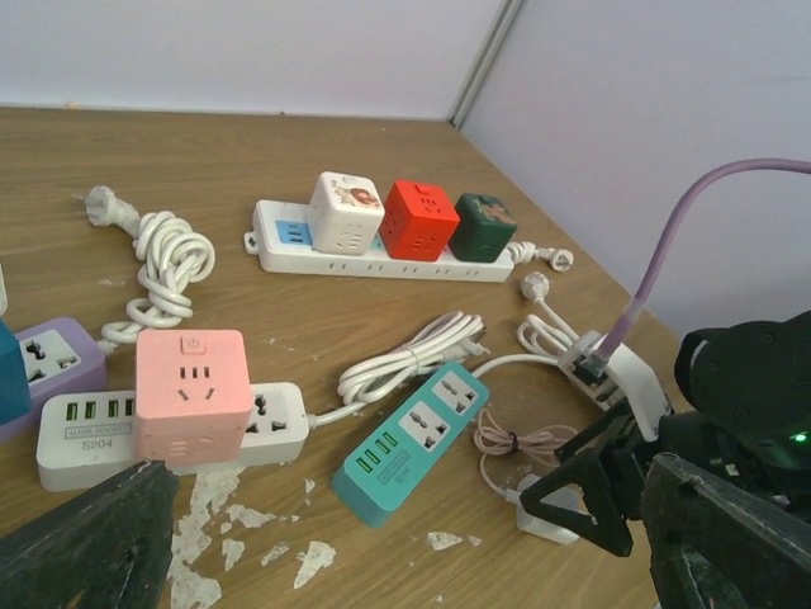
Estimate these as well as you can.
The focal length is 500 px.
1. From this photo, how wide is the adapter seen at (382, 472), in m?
Around 0.046 metres, I'd say.
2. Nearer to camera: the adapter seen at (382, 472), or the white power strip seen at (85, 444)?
Going with the white power strip.
